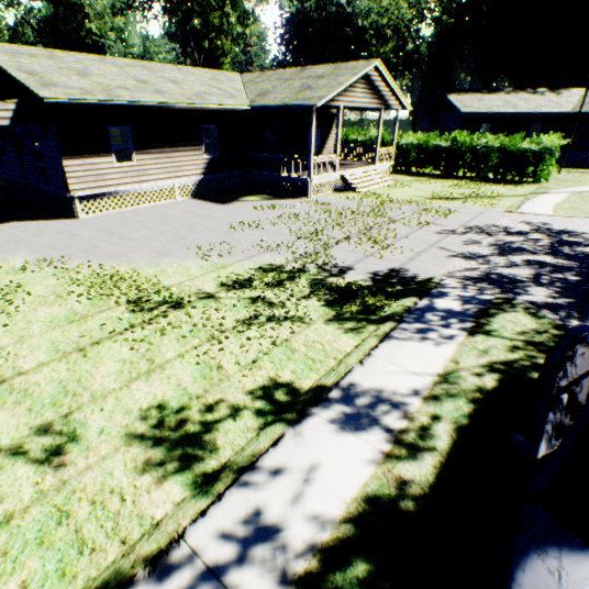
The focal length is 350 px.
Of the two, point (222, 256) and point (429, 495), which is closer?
point (429, 495)

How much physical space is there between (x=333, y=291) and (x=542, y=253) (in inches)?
293

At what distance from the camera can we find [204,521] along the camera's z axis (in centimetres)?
357

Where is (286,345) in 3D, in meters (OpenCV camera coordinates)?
(-0.17, 0.96, 6.59)

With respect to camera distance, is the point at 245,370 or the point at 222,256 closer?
the point at 245,370

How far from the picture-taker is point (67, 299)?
8121 millimetres

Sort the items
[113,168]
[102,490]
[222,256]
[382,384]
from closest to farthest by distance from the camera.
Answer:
[102,490] < [382,384] < [222,256] < [113,168]

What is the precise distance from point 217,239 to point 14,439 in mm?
8987

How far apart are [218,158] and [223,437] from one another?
59.4 ft

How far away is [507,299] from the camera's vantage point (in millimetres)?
8371

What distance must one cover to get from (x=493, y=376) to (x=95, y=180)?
16112mm

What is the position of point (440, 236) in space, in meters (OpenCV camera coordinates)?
(5.30, -2.10, 13.17)

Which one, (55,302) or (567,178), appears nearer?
(55,302)

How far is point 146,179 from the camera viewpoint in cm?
1668

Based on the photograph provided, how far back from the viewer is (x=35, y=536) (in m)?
3.44

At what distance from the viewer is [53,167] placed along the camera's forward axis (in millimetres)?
14499

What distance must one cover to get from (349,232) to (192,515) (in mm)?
11363

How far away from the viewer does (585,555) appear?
2.52 meters

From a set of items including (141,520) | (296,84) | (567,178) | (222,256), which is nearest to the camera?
(141,520)

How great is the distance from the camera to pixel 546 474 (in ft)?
9.76

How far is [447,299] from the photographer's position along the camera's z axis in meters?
8.32

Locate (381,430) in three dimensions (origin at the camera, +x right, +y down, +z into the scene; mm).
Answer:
(1162, 1823, 4744)

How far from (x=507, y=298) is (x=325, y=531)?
712 centimetres
